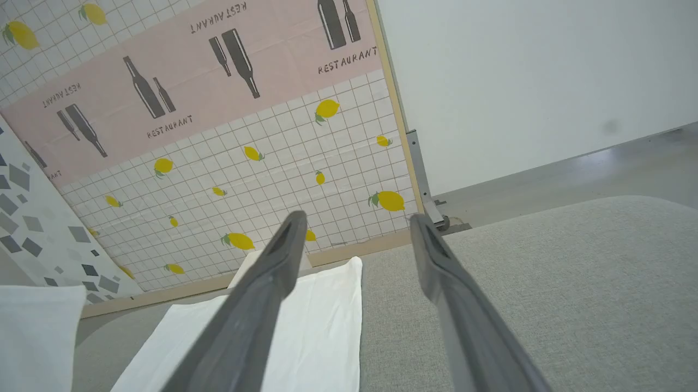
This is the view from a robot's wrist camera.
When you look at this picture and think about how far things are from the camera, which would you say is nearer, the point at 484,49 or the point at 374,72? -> the point at 374,72
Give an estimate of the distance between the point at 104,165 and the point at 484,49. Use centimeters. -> 135.6 centimeters
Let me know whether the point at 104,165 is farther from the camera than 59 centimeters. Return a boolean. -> true
